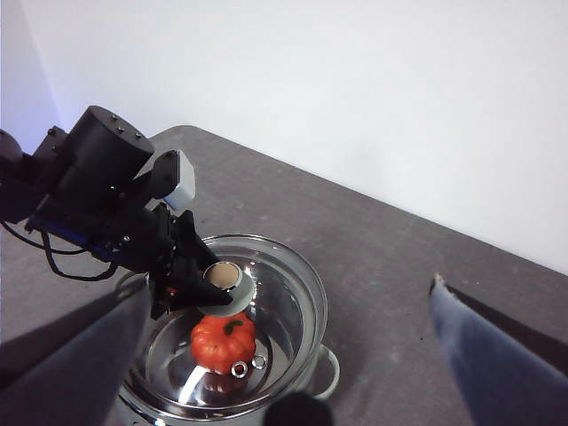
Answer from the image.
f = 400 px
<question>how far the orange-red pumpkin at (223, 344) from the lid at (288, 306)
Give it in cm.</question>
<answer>Best guess: 10.7 cm.</answer>
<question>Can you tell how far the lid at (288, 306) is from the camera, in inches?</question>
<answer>Its depth is about 21.6 in.</answer>
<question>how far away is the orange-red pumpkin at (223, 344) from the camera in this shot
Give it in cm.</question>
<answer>Depth: 48.4 cm.</answer>
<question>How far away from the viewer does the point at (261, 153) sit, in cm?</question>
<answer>Roughly 102.6 cm from the viewpoint.</answer>
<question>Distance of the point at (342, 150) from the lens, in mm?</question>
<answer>The point at (342, 150) sits about 884 mm away.</answer>
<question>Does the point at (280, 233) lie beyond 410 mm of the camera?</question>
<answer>yes</answer>
